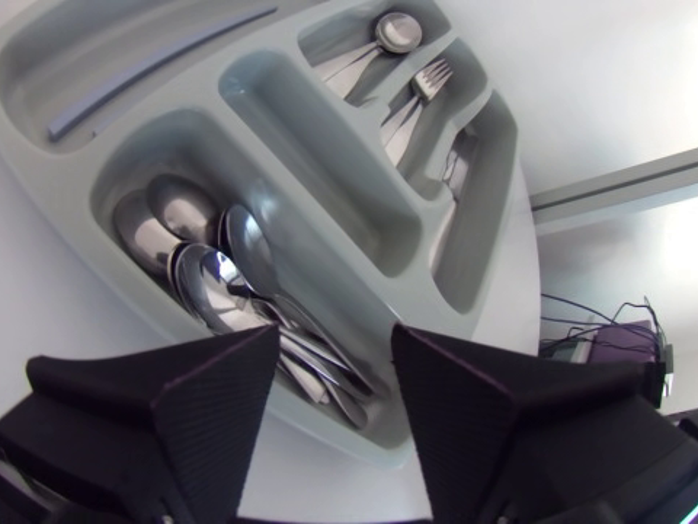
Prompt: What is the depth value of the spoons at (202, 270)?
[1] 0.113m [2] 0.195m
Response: [1]

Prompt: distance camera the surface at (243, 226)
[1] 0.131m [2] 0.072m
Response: [1]

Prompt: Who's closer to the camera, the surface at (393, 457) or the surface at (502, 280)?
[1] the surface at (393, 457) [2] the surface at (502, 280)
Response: [1]

